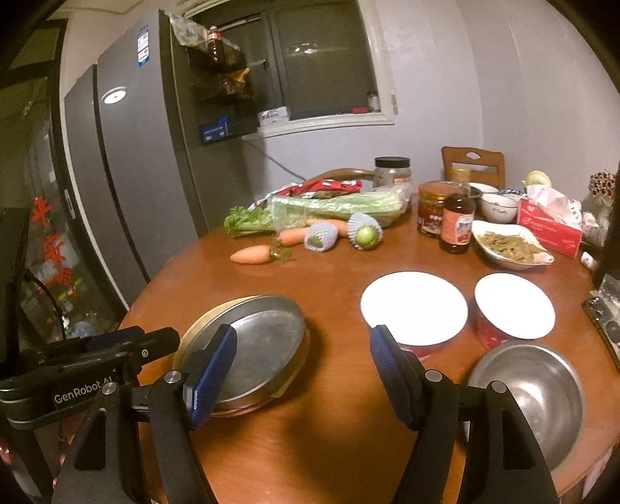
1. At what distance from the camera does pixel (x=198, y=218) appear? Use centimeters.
About 92.7 centimeters.
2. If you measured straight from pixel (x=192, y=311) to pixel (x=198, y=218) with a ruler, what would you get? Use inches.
About 27.6 inches.
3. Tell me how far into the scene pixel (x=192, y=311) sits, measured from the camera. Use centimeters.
About 34.0 centimeters.
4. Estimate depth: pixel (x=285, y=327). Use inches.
About 9.1 inches.
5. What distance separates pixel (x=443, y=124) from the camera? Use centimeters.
About 107.1 centimeters.
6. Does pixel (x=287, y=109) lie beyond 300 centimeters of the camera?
No.
